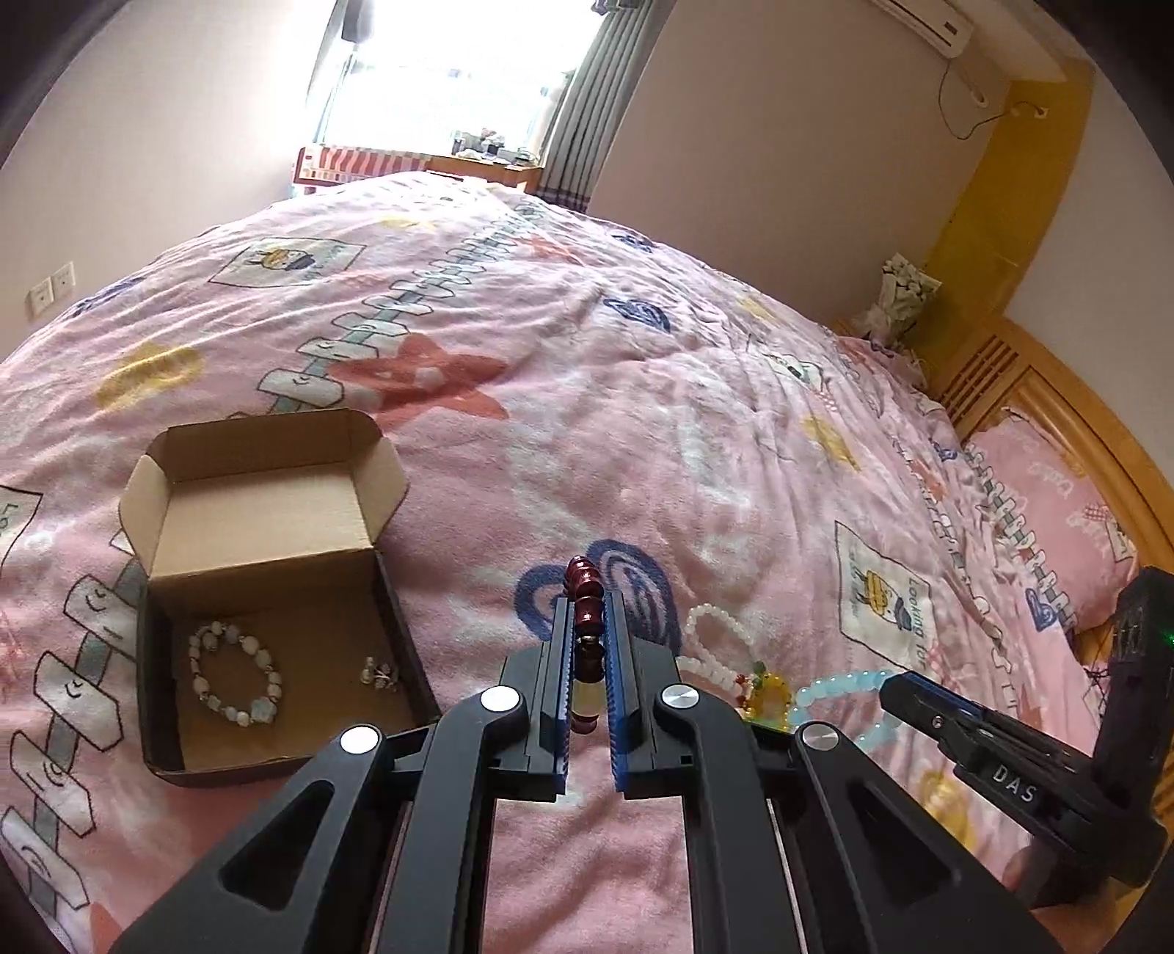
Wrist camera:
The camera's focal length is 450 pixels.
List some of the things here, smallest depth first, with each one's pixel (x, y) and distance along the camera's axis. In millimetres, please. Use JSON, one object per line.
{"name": "white bead bracelet", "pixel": [263, 709], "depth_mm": 171}
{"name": "silver earring", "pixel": [386, 675], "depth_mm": 216}
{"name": "open cardboard box", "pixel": [269, 526], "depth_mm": 223}
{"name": "light blue bead bracelet", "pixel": [883, 732], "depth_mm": 294}

